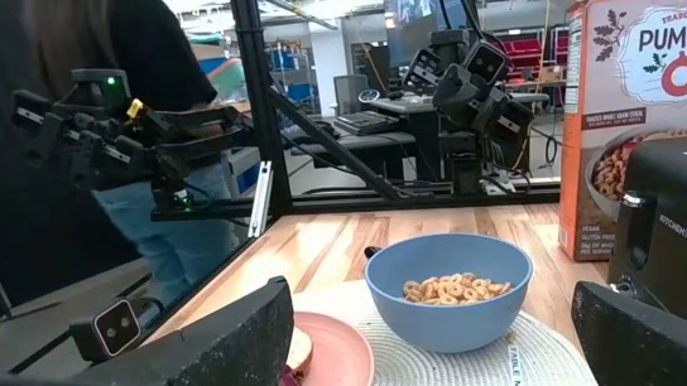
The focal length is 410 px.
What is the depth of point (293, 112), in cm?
73.9
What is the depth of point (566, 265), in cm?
51.5
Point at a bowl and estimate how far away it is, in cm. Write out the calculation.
Location: (441, 328)
Edge pixels: (371, 293), (525, 293)
Span in the image = 525 - 371 = 154 px
Actual span ≈ 12.5 cm
Depth = focal length * actual span / span in the image = 410 * 12.5 / 154 = 33.3 cm
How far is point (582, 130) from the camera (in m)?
0.462
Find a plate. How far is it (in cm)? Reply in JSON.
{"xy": [337, 380], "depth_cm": 33.2}
